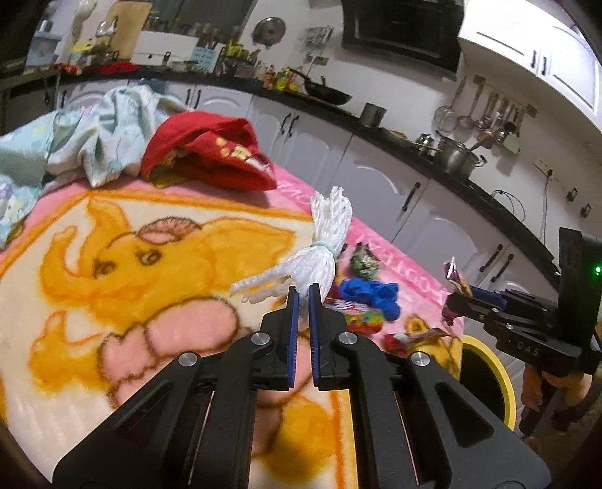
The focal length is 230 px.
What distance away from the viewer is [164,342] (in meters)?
0.15

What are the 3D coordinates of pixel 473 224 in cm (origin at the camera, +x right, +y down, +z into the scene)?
(61.0, -5.0, 65.5)

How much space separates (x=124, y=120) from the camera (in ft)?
0.87

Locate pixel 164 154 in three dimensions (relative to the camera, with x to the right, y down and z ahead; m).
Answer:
(-0.207, -0.128, 0.293)

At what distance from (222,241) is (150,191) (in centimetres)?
15.2

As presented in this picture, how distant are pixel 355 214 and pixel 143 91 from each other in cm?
90.2

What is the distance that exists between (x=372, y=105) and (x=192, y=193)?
1.19 metres

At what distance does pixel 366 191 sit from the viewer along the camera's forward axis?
939 mm

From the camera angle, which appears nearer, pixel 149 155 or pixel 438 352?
pixel 438 352

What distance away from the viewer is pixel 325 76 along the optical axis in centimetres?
152.1

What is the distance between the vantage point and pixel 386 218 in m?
0.90

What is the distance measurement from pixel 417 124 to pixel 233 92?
116.1 centimetres

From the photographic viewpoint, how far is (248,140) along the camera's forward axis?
39.0cm

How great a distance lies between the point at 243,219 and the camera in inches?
12.71

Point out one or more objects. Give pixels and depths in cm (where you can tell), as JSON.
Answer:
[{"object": "pale band", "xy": [318, 246]}, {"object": "tabletop", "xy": [113, 286], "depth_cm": 15.8}]

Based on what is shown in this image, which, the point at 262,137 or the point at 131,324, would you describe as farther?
the point at 262,137

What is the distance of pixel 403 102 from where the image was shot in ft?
3.88

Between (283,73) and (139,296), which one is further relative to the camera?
(283,73)
